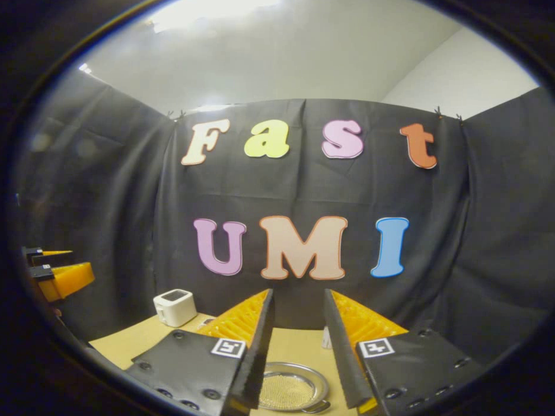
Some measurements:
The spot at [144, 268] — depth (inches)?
32.3 in.
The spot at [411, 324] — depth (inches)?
25.9 in.
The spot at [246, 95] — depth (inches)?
85.4 in.
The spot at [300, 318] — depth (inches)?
29.8 in.
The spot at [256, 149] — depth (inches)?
34.9 in.
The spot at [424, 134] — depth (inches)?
29.8 in.
